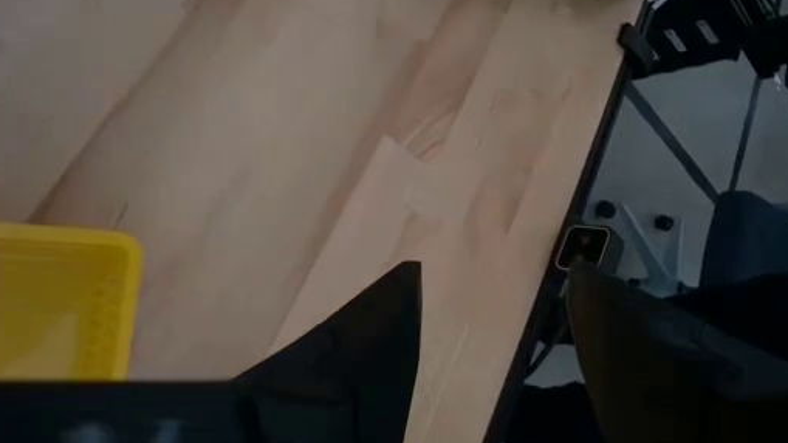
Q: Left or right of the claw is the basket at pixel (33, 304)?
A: left
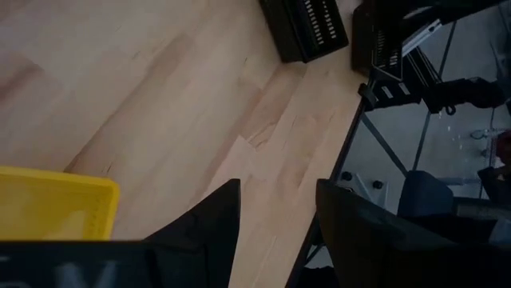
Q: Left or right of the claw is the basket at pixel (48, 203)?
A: left
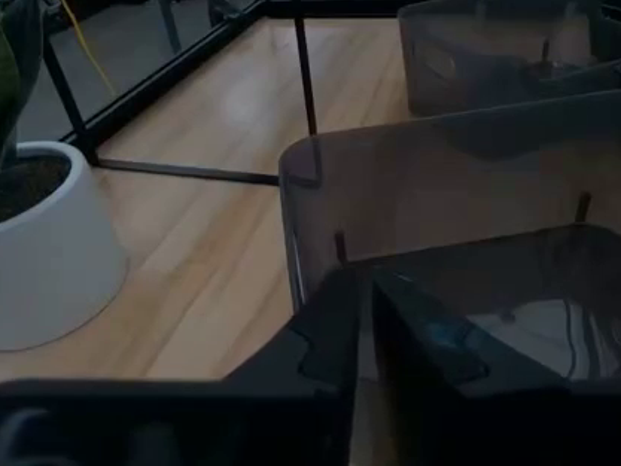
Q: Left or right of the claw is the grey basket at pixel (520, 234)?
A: right
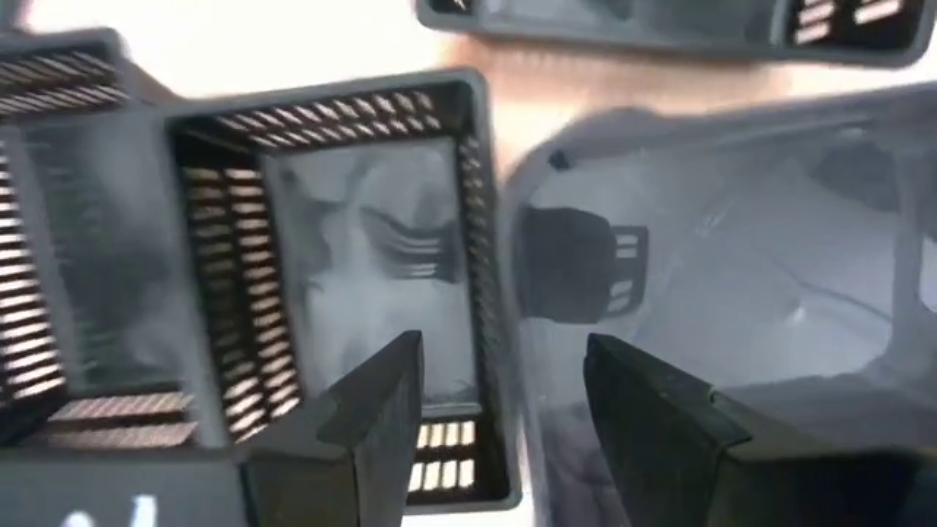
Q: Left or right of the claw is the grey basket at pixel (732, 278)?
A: right
